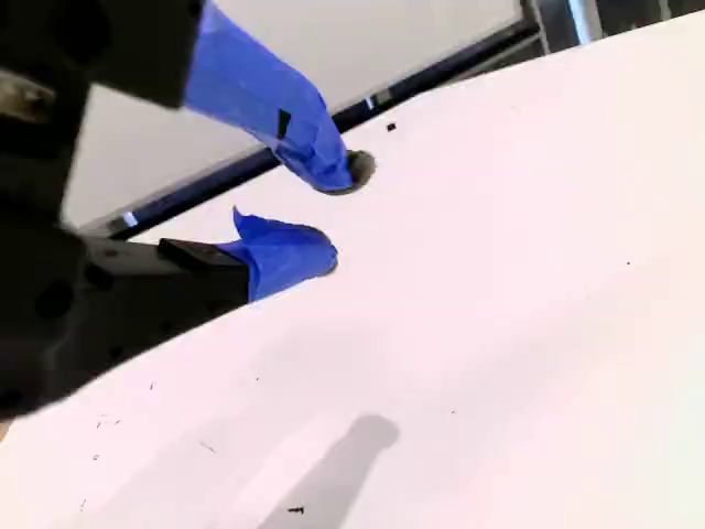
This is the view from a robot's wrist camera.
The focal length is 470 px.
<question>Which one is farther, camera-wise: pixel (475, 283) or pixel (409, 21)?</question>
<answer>Pixel (409, 21).</answer>
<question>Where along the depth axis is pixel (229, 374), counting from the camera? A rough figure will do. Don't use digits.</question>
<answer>Twenty-one centimetres.</answer>
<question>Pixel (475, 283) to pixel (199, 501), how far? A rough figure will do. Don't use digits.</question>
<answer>Twelve centimetres.</answer>
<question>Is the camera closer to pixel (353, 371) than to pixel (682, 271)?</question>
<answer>No.</answer>
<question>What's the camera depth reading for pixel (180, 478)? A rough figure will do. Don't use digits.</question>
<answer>Fifteen centimetres.</answer>
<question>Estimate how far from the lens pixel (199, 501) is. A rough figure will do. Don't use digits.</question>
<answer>Fourteen centimetres.</answer>
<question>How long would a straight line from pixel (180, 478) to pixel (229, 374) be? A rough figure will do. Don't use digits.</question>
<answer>Six centimetres.</answer>
